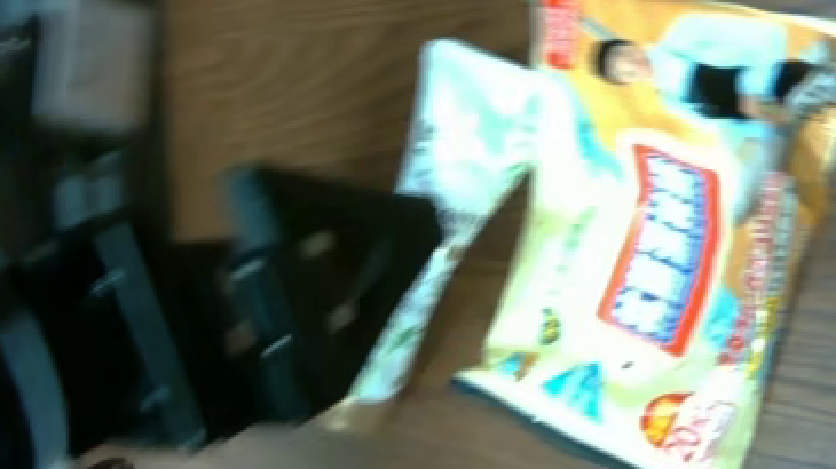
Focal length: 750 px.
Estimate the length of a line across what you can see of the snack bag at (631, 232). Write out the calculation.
Actual span ~ 18.6 cm
Edges: (567, 437), (705, 1)
Span in the image = sqrt((705 - 567)**2 + (437 - 1)**2) = 457 px
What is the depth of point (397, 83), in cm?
39.2
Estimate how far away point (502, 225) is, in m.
0.368
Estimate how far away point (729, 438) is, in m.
0.299
